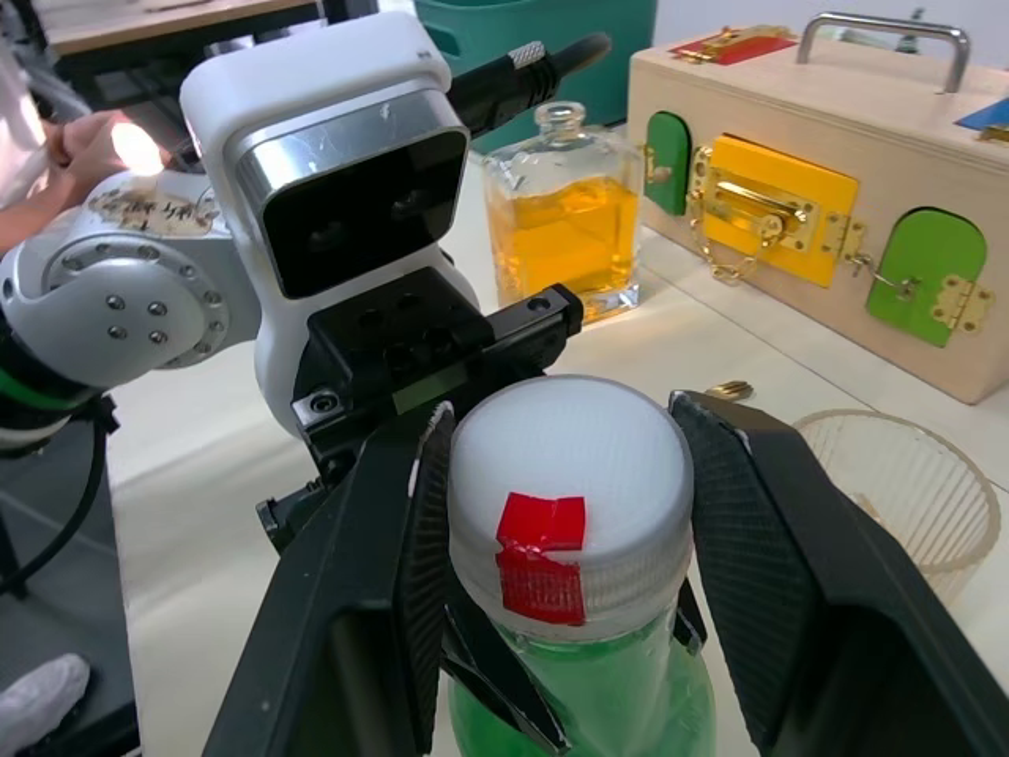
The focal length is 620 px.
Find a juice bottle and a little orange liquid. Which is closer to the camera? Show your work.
Juice bottle: pixel (573, 473), depth ~ 8.5 cm
Little orange liquid: pixel (569, 237), depth ~ 38.4 cm
Comparison: 8.5 < 38.4
Closer to the camera: juice bottle
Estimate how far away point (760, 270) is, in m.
0.425
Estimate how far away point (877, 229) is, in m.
0.344
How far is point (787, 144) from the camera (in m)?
0.376
